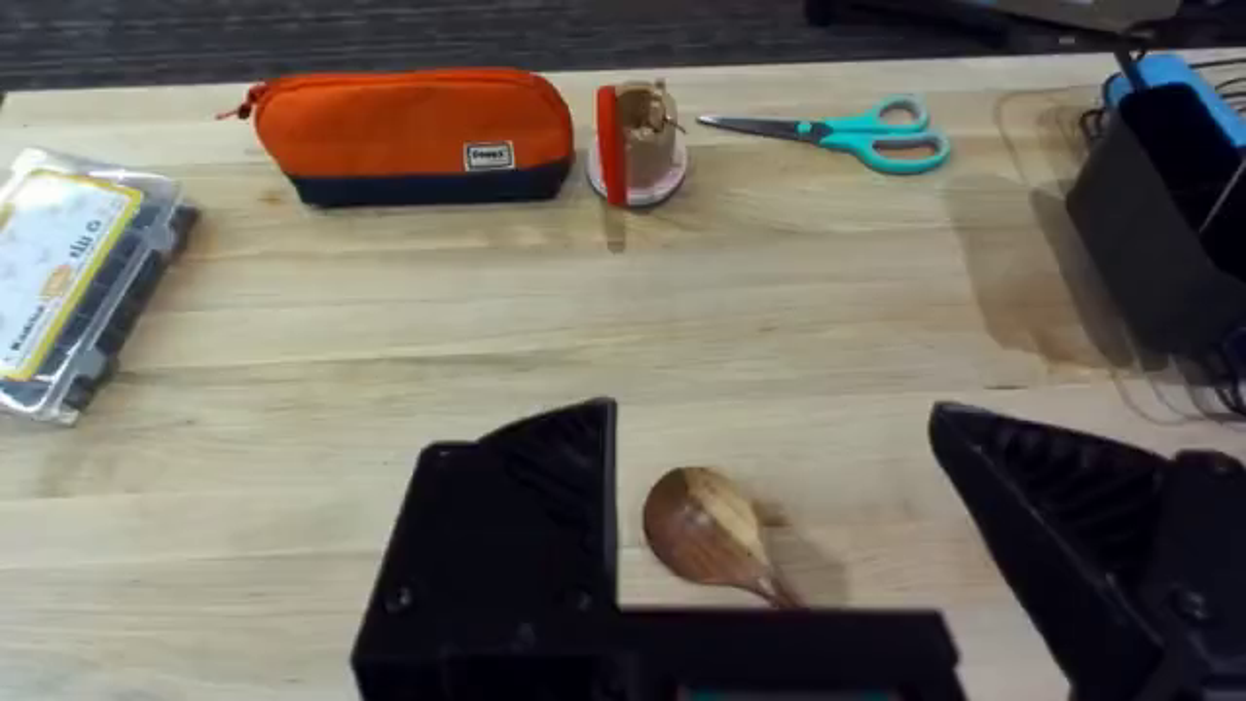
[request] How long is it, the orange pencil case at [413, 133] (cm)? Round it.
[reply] Around 23 centimetres long.
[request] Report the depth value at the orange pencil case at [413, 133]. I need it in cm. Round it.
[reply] It's 52 centimetres away.
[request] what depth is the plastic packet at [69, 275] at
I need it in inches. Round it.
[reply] It's 20 inches away.
